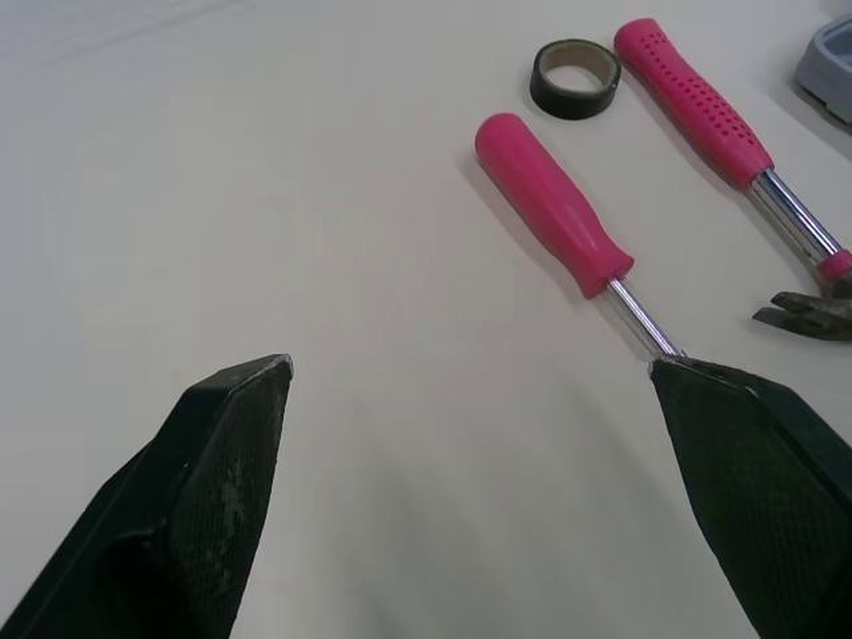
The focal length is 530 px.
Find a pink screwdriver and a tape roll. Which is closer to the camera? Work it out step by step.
Pink screwdriver: at (553, 220), depth ≈ 20.0 cm
Tape roll: at (575, 79), depth ≈ 25.4 cm
Compare the depths: 20.0 < 25.4
Closer to the camera: pink screwdriver
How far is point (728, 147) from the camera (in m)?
0.218
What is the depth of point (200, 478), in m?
0.062
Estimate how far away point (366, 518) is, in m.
0.161
